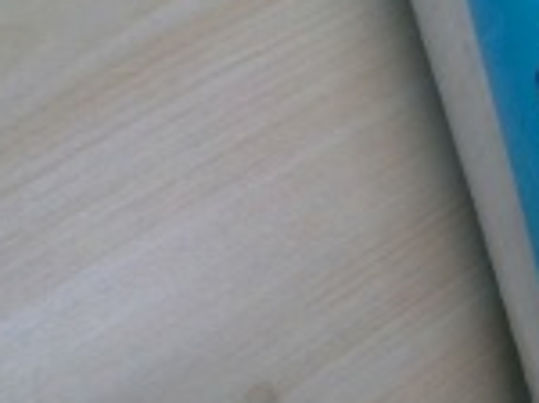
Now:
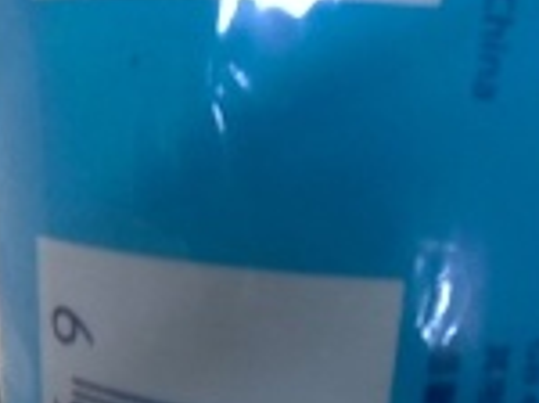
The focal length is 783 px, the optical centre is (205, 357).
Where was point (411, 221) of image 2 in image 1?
out of view
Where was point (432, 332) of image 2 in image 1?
out of view
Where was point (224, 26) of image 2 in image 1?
out of view
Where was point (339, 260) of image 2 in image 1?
out of view
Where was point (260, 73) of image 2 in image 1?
out of view
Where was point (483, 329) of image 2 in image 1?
out of view
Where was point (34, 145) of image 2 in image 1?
out of view
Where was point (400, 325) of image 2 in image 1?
out of view
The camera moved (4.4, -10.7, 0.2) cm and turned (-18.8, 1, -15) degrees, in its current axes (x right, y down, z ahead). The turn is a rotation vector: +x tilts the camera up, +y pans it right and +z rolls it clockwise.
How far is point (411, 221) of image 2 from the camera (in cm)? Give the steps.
In image 1: out of view, so can't triangulate
Depth by eye ≈ 5.3 cm
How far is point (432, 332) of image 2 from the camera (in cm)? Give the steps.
In image 1: out of view, so can't triangulate
Depth by eye ≈ 5.5 cm
